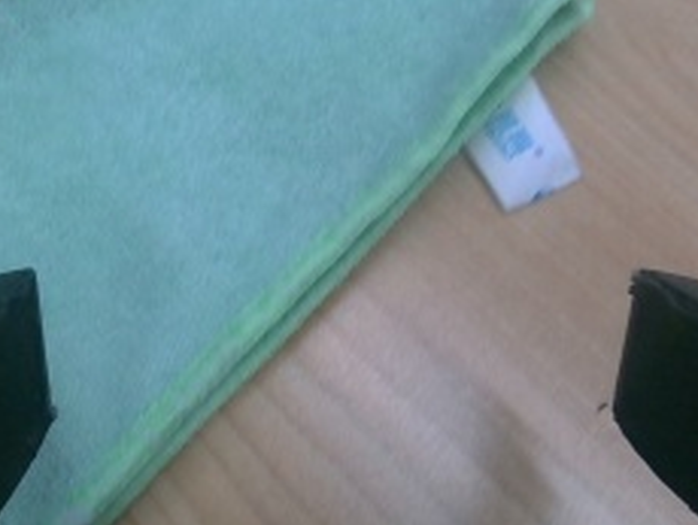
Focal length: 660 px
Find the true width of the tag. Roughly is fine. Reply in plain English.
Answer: Roughly 21mm.
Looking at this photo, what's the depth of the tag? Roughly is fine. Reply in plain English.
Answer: I'd say 152mm.
